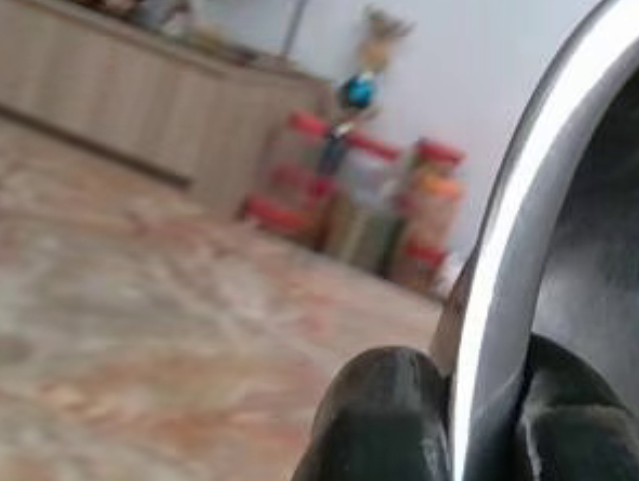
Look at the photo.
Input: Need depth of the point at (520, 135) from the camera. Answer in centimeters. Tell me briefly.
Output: Maybe 8.5 centimetres.
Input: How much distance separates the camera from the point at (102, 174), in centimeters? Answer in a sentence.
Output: The camera is 101.8 centimetres from the point at (102, 174).
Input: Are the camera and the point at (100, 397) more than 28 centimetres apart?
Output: yep
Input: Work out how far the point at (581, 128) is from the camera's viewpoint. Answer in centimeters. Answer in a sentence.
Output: The point at (581, 128) sits about 8.7 centimetres away.
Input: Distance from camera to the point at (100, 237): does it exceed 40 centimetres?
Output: yep
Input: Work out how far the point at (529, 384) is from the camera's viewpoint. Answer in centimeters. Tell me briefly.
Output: 7.7 centimetres from the camera.
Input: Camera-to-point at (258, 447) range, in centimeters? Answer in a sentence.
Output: The depth is 52.4 centimetres.
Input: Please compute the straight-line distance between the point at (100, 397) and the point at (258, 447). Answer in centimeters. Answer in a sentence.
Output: My estimate is 9.7 centimetres.
